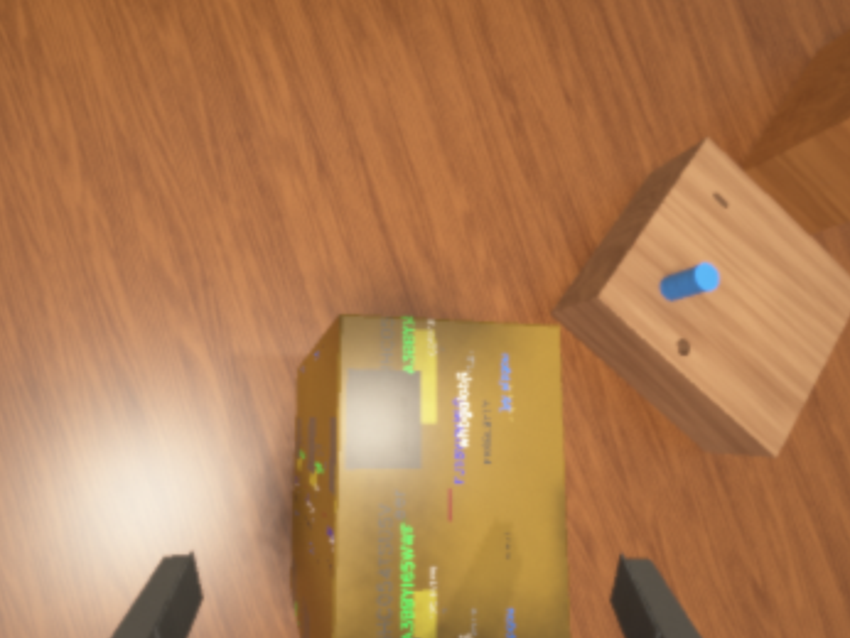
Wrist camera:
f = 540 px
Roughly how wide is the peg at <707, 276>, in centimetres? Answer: About 1.6cm.
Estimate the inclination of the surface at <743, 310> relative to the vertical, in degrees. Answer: About 90°.
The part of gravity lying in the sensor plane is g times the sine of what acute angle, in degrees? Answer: About 20°.
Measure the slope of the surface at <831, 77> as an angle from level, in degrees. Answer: About 90°.
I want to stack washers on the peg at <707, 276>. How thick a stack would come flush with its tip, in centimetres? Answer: About 2.8cm.
